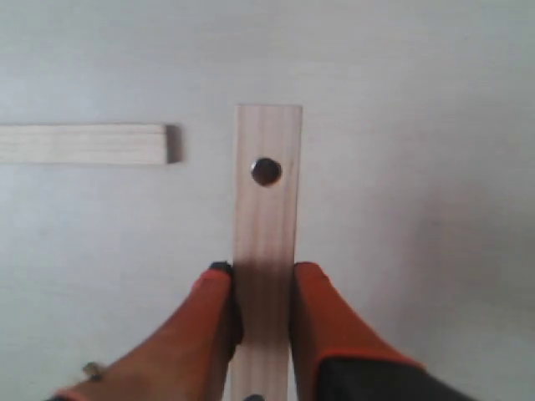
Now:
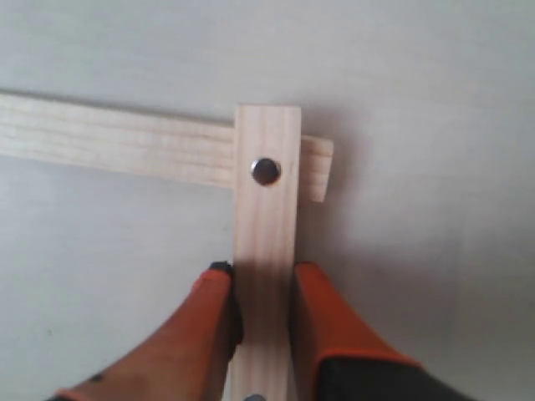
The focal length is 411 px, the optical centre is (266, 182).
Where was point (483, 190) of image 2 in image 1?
[330, 112]
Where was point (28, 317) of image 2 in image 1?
[23, 211]
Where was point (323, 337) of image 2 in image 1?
on the gripper
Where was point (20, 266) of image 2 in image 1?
[18, 174]
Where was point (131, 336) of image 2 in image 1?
[89, 224]
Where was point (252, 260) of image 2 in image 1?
moved
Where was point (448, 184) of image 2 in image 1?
[304, 108]
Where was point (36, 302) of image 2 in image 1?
[28, 200]
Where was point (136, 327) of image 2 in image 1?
[92, 218]
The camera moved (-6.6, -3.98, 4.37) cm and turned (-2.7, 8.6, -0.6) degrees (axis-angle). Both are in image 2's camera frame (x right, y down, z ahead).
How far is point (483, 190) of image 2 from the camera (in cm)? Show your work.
Same point in image 1: (330, 112)
Lens distortion: small
With the camera's turn undone = (330, 112) rotated by (2.7, -8.6, 0.6) degrees = (269, 93)
Shift in x = 269 − 483 = -214 px
Pixels from centre = 269 − 266 = 3 px
Depth = (focal length × move right − pixels from centre × move ahead) / shift = (411 × (-6.6) − 3 × 4.37) / (-214) = (-2712.6 − 13.11) / (-214) = -2725.71 / (-214) = 12.7 cm
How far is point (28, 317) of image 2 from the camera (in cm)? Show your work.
Same point in image 1: (23, 211)
Lens distortion: small
With the camera's turn undone = (23, 211) rotated by (2.7, -8.6, 0.6) degrees = (-69, 191)
Shift in y = 191 − 317 = -126 px
Pixels from centre = 191 − 182 = 9 px
Depth = (focal length × move down − pixels from centre × move ahead) / shift = (411 × (-3.98) − 9 × 4.37) / (-126) = (-1635.78 − 39.33) / (-126) = -1675.11 / (-126) = 13.3 cm
